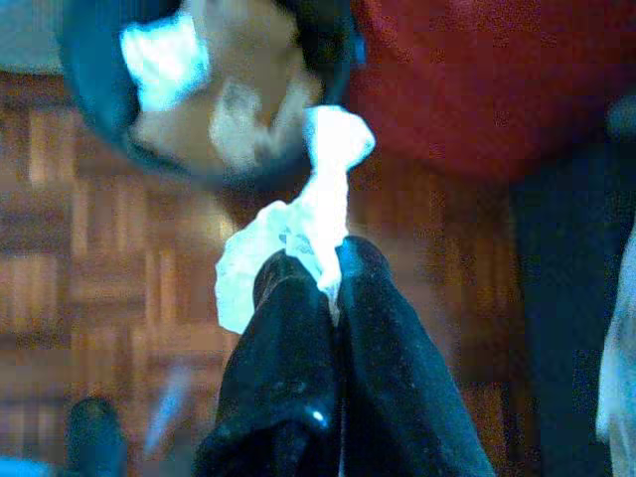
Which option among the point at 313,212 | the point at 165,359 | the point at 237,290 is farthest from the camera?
the point at 165,359

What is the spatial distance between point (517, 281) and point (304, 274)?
0.661m

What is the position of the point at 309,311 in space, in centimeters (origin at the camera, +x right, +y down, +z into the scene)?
(-0.1, 1.2, 6.5)

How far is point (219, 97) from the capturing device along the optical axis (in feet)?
1.560

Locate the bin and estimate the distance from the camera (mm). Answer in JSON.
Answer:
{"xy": [199, 90], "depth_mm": 474}

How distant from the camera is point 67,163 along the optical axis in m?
0.680

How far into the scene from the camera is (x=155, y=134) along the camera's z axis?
1.471 ft

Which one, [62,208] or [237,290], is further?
[62,208]

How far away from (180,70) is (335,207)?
0.452 m

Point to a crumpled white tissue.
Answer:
(299, 220)

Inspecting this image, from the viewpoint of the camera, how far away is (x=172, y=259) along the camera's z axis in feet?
2.143

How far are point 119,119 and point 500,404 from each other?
0.669 metres

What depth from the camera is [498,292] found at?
2.118 ft

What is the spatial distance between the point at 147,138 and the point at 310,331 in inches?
17.38

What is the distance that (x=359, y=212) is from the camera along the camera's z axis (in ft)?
2.145

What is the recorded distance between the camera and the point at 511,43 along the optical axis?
0.385 meters

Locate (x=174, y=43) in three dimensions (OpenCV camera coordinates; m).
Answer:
(-0.162, -0.222, 0.460)

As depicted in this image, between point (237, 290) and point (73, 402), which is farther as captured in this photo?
point (73, 402)

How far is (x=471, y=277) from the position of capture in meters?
0.648
